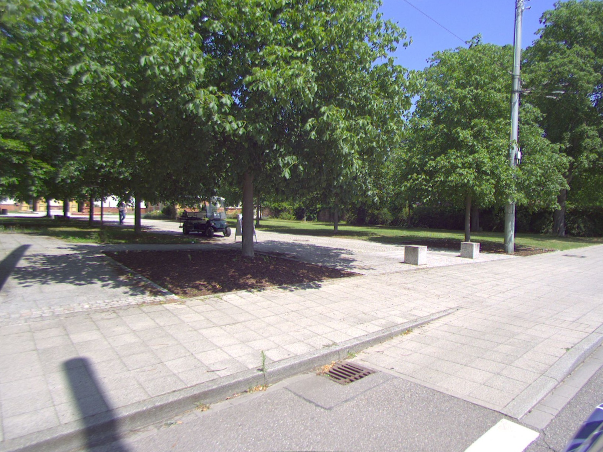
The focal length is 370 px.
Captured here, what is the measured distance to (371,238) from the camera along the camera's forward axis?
1925 cm

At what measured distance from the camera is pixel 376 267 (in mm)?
9256

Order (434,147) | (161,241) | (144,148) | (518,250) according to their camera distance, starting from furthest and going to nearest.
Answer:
(434,147) → (518,250) → (161,241) → (144,148)

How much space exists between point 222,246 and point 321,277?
5923mm

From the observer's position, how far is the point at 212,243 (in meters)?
14.1

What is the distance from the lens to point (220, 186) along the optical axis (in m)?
10.6

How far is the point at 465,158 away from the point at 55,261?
1311 centimetres

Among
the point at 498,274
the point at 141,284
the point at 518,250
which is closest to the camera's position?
the point at 141,284

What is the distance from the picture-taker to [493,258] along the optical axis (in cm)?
1128

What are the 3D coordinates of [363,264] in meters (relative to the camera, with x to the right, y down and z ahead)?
(1.58, 0.96, 9.55)

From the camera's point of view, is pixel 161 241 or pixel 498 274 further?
pixel 161 241

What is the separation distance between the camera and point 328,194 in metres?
10.7

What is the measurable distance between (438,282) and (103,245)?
9123 mm

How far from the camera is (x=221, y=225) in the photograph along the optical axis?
17701 millimetres

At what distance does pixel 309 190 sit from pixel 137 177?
14.1 feet

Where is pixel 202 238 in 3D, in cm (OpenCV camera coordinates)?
(-425, 53, 1611)

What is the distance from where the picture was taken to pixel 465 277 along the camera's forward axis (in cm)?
842

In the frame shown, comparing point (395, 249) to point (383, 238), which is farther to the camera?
point (383, 238)

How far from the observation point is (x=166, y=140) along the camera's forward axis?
750 cm

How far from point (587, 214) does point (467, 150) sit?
65.0 ft

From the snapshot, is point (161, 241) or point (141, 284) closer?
point (141, 284)

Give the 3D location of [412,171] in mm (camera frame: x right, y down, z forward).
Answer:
(5312, -2497, 17740)

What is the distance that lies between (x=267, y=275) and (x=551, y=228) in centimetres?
2920
